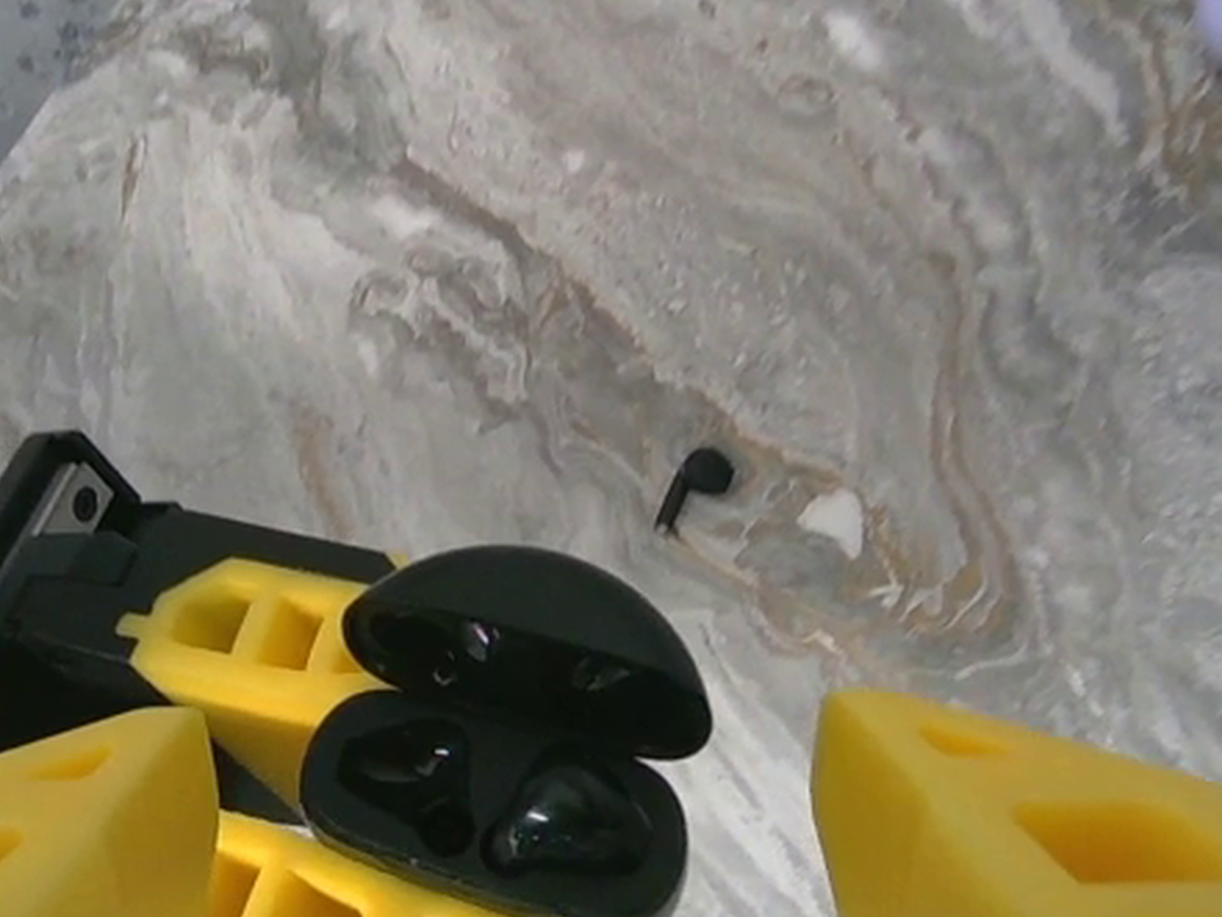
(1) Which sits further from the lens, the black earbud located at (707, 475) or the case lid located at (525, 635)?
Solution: The black earbud, it's more distant.
